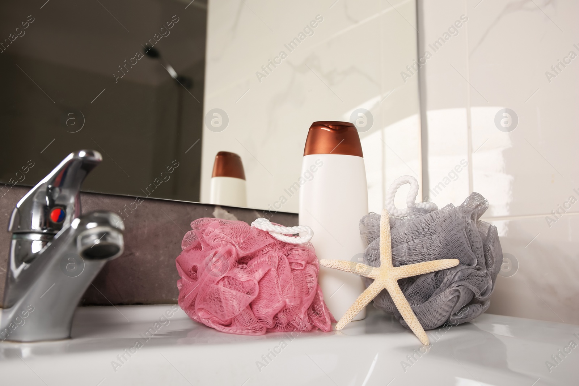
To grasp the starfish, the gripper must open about 0.116 m.
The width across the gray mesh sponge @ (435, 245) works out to 0.125 m.
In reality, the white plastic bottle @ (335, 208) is 0.063 m wide.
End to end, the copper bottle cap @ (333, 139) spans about 0.051 m.
